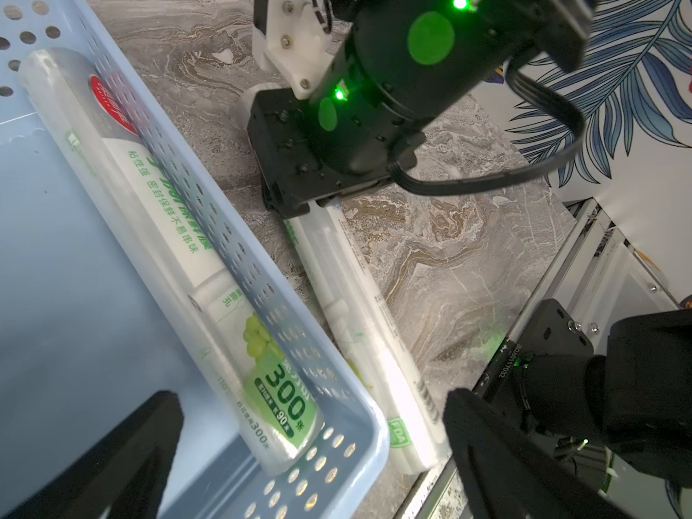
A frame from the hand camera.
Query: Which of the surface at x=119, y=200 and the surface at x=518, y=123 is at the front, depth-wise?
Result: surface at x=119, y=200
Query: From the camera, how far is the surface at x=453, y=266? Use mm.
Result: 322
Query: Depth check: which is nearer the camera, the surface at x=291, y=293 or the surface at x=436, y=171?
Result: surface at x=291, y=293
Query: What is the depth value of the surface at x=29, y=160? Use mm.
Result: 183
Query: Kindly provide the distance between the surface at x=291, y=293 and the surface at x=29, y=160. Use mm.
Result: 217
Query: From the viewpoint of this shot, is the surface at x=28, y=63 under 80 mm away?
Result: no
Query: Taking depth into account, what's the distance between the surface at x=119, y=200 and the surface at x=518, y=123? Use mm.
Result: 519
